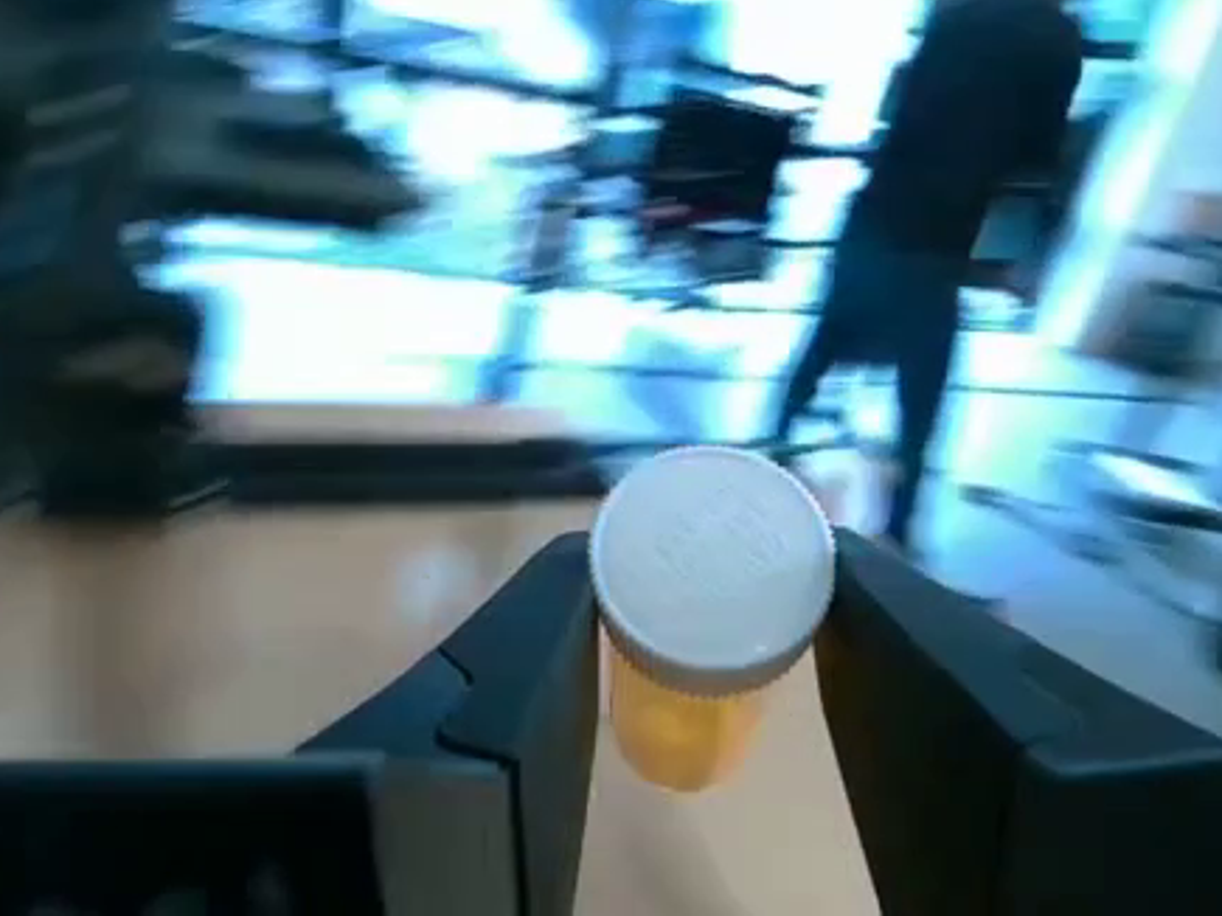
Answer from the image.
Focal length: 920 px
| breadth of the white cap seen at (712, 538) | 2.5 cm |
